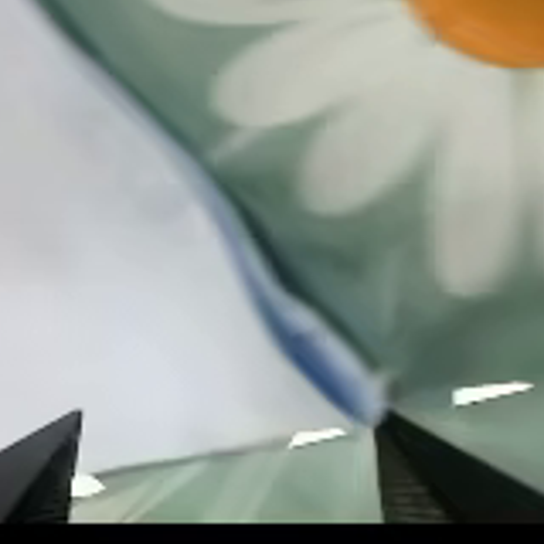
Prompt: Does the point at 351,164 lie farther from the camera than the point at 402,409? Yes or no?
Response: no

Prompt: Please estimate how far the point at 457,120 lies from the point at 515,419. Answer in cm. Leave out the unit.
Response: 7.0

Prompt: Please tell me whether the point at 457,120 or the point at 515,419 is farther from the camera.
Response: point at 515,419

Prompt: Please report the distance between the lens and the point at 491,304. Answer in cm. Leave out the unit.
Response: 15.4

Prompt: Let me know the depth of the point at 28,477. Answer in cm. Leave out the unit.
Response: 15.1

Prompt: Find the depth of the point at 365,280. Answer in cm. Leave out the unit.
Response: 16.4

